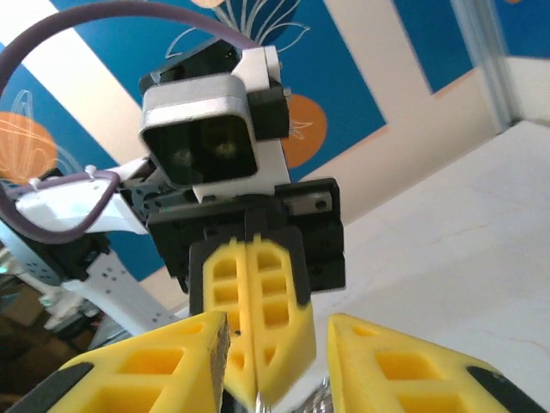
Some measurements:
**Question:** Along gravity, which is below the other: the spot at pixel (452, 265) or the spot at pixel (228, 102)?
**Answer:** The spot at pixel (452, 265) is lower.

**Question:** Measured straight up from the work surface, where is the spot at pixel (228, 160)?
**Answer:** It's 40.9 cm up.

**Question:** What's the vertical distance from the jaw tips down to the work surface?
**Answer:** The drop is 37.9 cm.

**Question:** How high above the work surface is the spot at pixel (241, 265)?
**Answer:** Its height is 37.3 cm.

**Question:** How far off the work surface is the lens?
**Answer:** It's 44.2 cm up.

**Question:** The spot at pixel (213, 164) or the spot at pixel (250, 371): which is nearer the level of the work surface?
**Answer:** The spot at pixel (250, 371) is lower.

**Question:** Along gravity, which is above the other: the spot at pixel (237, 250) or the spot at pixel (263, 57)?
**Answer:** The spot at pixel (263, 57) is higher.

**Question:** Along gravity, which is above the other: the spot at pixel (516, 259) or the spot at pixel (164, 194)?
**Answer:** It's the spot at pixel (164, 194).

